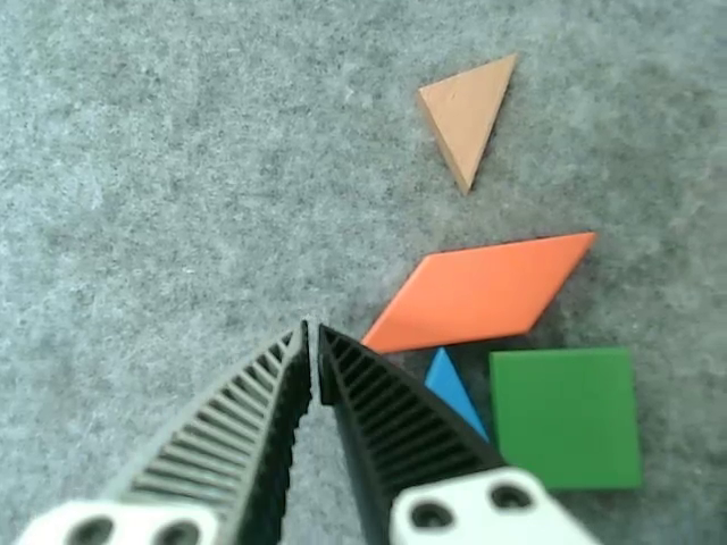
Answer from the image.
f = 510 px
<question>What's the actual width across the green square?</question>
<answer>1.4 in</answer>
<question>Calculate the distance from the small blue triangle at (451,390) to the green square at (565,413).</question>
<answer>1.2 in</answer>
<question>What is the depth value of the orange parallelogram?</question>
<answer>5.4 in</answer>
<question>Is the green square nearer the camera than the tan triangle at (466,111), or is it the reverse?</question>
<answer>the green square</answer>
